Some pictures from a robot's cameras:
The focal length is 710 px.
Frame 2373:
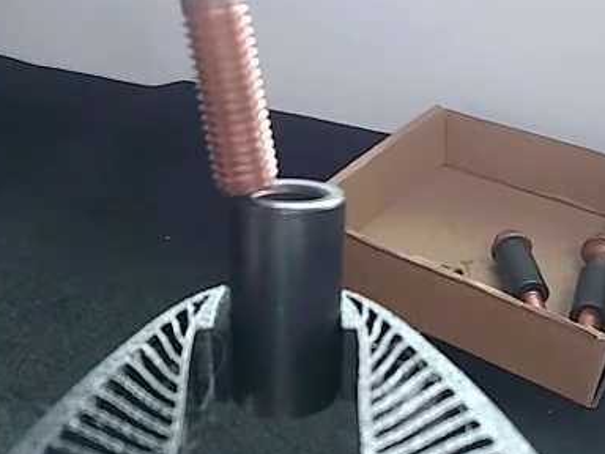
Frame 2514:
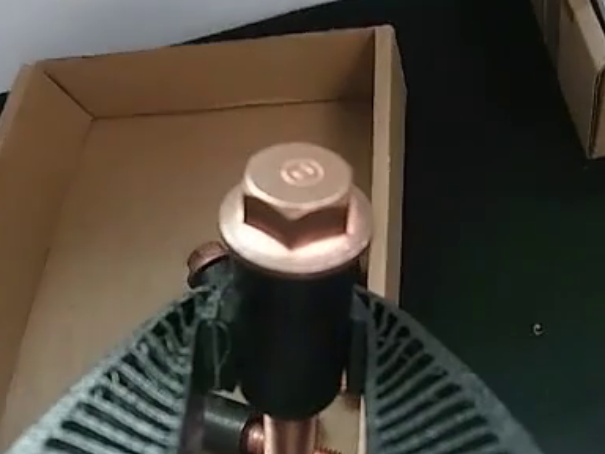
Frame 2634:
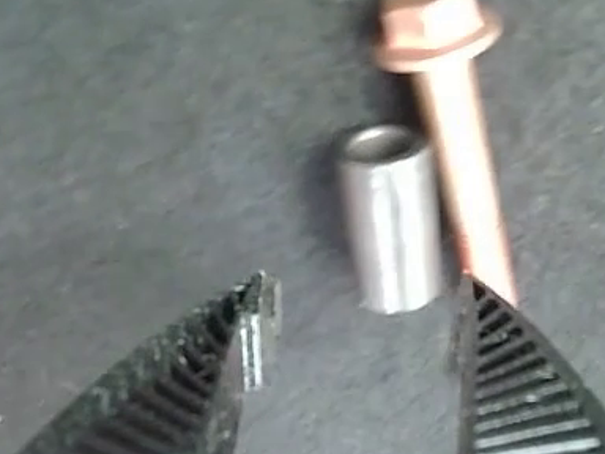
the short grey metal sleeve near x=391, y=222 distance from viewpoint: 15.4 cm
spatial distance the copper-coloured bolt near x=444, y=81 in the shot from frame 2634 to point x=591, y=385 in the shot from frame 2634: 9.5 cm
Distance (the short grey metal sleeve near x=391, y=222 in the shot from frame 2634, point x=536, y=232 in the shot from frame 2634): 3.7 cm
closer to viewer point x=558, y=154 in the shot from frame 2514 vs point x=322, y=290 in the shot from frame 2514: point x=322, y=290 in the shot from frame 2514
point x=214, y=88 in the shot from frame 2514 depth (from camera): 31.9 cm
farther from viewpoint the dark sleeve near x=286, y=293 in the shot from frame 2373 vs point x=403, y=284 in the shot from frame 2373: point x=403, y=284 in the shot from frame 2373
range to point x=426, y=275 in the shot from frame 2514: 26.2 cm
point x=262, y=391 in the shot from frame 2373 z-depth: 12.1 cm
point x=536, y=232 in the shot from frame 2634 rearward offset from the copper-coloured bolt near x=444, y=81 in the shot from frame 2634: 2.6 cm
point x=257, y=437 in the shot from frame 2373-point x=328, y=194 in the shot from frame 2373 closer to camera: point x=328, y=194 in the shot from frame 2373
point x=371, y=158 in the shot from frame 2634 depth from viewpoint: 15.0 cm
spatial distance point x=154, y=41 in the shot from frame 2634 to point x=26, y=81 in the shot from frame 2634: 3.0 cm
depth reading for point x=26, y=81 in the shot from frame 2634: 15.3 cm
